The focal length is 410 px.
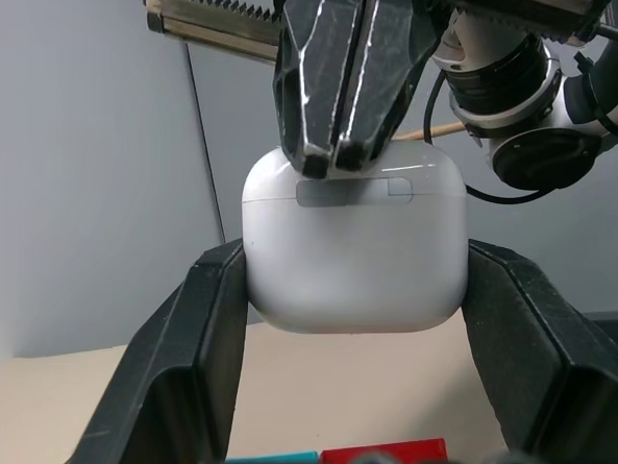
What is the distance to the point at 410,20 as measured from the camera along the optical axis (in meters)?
0.072

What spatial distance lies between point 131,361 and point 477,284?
0.066 m

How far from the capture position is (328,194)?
0.084 metres

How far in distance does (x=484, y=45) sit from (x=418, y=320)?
194 mm

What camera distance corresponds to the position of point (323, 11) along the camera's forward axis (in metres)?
0.071

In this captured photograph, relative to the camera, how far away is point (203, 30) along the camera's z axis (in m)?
0.105

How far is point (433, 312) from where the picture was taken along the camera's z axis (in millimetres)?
84

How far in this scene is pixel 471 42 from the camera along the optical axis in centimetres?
21.8

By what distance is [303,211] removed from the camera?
0.084 metres

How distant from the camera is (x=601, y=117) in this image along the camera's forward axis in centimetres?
25.8

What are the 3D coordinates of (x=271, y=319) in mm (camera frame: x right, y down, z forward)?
(-8, 19, 90)

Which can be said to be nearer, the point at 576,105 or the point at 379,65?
the point at 379,65

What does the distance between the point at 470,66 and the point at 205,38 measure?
181 millimetres

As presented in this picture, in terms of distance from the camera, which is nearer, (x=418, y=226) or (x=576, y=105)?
(x=418, y=226)

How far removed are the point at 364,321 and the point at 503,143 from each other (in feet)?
0.806

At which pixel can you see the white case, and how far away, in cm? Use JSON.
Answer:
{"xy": [353, 241], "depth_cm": 8.5}

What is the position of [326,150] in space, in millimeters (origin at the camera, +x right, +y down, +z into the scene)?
(3, -13, 64)

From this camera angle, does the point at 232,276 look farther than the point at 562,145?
No
